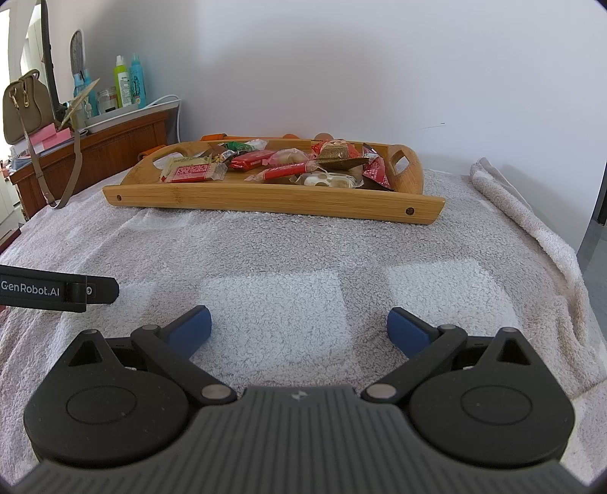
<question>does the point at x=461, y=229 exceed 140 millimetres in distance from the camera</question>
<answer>yep</answer>
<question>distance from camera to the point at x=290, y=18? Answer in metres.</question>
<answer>0.452</answer>
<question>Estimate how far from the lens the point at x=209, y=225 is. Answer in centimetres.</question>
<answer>25.2</answer>
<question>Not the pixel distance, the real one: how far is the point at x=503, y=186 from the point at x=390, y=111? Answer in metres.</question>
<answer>0.251</answer>
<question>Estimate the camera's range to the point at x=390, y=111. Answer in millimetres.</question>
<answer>460</answer>
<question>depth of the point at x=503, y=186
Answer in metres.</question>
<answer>0.304</answer>
